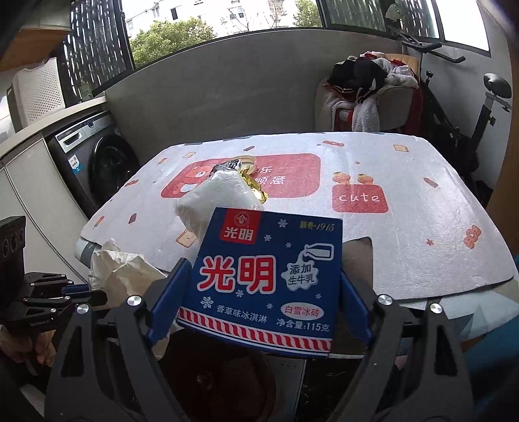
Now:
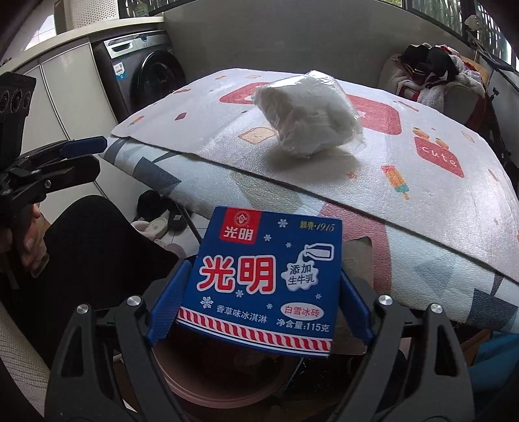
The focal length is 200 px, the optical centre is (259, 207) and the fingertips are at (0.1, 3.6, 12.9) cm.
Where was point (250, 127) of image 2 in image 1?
[184, 228]
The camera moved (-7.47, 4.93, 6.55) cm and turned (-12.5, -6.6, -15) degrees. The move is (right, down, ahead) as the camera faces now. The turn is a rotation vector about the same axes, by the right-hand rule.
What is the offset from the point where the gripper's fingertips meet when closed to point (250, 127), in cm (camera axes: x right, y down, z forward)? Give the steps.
In image 1: (184, 228)
Lens distortion: too large to triangulate
Depth by eye: about 27.8 cm
Right of the camera: about -1.3 cm
Down from the camera: about -11.9 cm
From the fingertips = (right, down, depth) - fingertips = (-1.3, -11.9, 27.8) - (0.1, 3.6, 12.9) = (-1.4, -15.5, 14.9) cm
Between the fingers? no
